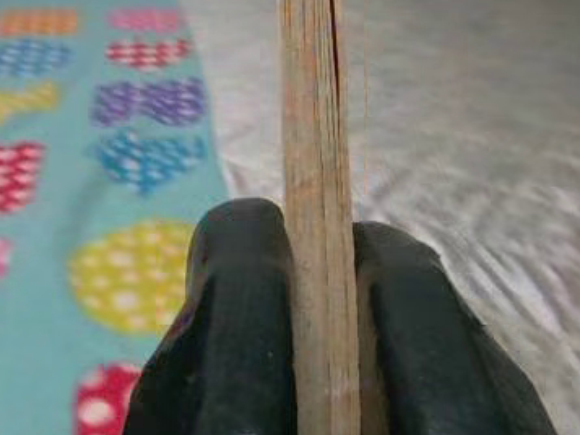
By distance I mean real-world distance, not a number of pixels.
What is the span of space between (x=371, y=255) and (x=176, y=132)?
65.5cm

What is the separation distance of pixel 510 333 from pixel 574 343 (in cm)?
4.3

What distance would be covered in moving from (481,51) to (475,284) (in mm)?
614

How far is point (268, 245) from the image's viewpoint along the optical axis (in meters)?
0.083

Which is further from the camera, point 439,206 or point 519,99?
point 519,99

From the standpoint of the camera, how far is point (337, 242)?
85 mm

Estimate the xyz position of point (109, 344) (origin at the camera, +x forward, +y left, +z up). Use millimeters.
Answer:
(435, 119, -84)

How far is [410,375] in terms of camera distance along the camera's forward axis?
64 millimetres

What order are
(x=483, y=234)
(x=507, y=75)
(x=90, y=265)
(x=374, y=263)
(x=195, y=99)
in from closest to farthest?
(x=374, y=263) → (x=90, y=265) → (x=483, y=234) → (x=195, y=99) → (x=507, y=75)

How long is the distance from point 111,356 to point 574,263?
0.374 m

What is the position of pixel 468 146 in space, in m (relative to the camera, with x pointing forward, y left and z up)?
(0.731, -0.196, 0.078)

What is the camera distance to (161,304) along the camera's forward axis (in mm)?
473

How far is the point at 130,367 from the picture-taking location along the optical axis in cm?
41.9

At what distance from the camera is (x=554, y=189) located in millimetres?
657

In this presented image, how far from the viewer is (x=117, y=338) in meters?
0.441

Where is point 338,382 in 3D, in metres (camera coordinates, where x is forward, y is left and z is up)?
(0.075, -0.005, -0.018)

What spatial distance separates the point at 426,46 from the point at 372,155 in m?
0.411

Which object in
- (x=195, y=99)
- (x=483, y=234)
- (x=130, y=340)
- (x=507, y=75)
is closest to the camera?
(x=130, y=340)

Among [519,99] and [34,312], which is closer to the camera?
[34,312]

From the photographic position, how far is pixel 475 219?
23.69 inches

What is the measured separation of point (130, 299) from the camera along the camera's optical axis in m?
0.476

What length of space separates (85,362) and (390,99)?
54.6cm

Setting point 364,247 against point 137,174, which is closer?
point 364,247
